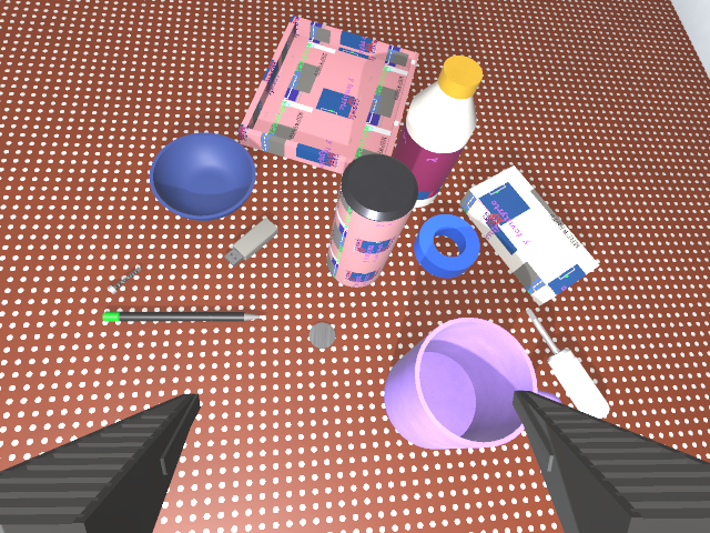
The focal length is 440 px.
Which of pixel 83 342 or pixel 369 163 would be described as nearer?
pixel 369 163

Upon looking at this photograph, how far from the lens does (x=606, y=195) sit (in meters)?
0.488

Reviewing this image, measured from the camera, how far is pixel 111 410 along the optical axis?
339 mm

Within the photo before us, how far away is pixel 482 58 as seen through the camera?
54.7 cm

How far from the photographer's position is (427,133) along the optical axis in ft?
1.158

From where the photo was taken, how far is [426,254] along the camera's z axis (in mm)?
407

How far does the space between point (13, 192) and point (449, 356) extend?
1.367 feet

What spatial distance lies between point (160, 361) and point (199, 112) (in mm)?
257

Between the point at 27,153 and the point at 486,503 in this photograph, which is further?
the point at 27,153

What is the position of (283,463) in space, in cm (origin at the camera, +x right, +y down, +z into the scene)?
(-5.5, 15.2, 34.1)

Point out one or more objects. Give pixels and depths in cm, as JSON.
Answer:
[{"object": "mug", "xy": [460, 386], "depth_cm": 37.9}, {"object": "can", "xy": [369, 218], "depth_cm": 28.6}, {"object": "bottle", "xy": [439, 126], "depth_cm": 34.6}, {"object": "pen", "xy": [179, 317], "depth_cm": 36.6}, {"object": "USB stick", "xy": [252, 242], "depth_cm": 39.8}, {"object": "coin", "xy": [322, 335], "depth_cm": 38.2}]

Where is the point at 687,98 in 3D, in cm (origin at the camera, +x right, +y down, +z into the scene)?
(42.9, -21.7, 56.9)

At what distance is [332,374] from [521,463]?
173 millimetres

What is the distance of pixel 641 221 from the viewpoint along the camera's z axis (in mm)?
481

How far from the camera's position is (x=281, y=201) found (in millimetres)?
430

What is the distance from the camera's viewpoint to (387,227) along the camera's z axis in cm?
29.6

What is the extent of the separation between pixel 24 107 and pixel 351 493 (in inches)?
18.52

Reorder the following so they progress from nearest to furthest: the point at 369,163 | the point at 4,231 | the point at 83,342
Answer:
the point at 369,163 → the point at 83,342 → the point at 4,231
